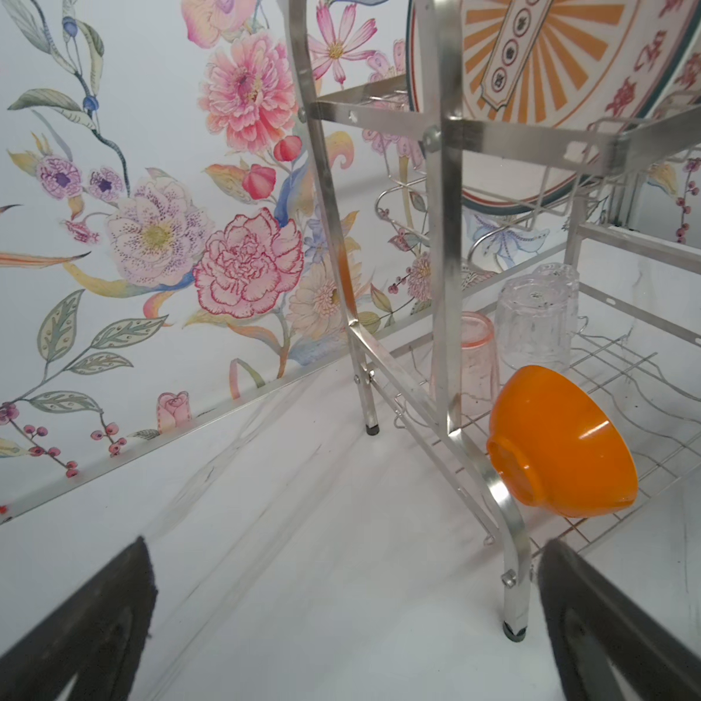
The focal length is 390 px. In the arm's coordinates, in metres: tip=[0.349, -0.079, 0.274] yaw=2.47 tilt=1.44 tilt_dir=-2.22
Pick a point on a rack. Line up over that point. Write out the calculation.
Rack: at (447, 273)
Spot straight below the gripper: below the picture
Error right in the picture ≈ 0.054 m
Error up in the picture ≈ 0.134 m
Picture right, in the arm's axes = (cos(yaw), sin(yaw)) = (cos(2.47), sin(2.47)) = (-0.783, 0.622)
Picture up, in the arm's axes = (-sin(yaw), cos(yaw)) = (-0.622, -0.783)
Move = error right · picture right + error up · picture up = 0.054 · (-0.783, 0.622) + 0.134 · (-0.622, -0.783) = (-0.126, -0.071) m
Goal = tip + move = (0.349, -0.079) + (-0.126, -0.071) = (0.223, -0.150) m
Distance to move = √((-0.126)² + (-0.071)²) = 0.145 m
Already lined up (within 0.02 m)? 0.145 ≥ 0.02, so no
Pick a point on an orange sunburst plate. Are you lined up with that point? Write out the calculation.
Orange sunburst plate: at (569, 61)
Spot straight below the gripper: below the picture
Error right in the picture ≈ 0.133 m
Error up in the picture ≈ 0.195 m
Picture right, in the arm's axes = (cos(yaw), sin(yaw)) = (cos(2.47), sin(2.47)) = (-0.783, 0.622)
Picture up, in the arm's axes = (-sin(yaw), cos(yaw)) = (-0.622, -0.783)
Move = error right · picture right + error up · picture up = 0.133 · (-0.783, 0.622) + 0.195 · (-0.622, -0.783) = (-0.225, -0.070) m
Goal = tip + move = (0.349, -0.079) + (-0.225, -0.070) = (0.124, -0.149) m
Distance to move = √((-0.225)² + (-0.070)²) = 0.236 m
Lined up (within 0.02 m)? 0.236 ≥ 0.02, so no
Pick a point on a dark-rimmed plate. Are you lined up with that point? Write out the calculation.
Dark-rimmed plate: at (666, 79)
Spot straight below the gripper: below the picture
Error right in the picture ≈ 0.141 m
Error up in the picture ≈ 0.131 m
Picture right, in the arm's axes = (cos(yaw), sin(yaw)) = (cos(2.47), sin(2.47)) = (-0.783, 0.622)
Picture up, in the arm's axes = (-sin(yaw), cos(yaw)) = (-0.622, -0.783)
Move = error right · picture right + error up · picture up = 0.141 · (-0.783, 0.622) + 0.131 · (-0.622, -0.783) = (-0.192, -0.015) m
Goal = tip + move = (0.349, -0.079) + (-0.192, -0.015) = (0.157, -0.094) m
Distance to move = √((-0.192)² + (-0.015)²) = 0.193 m
Lined up (within 0.02 m)? 0.193 ≥ 0.02, so no
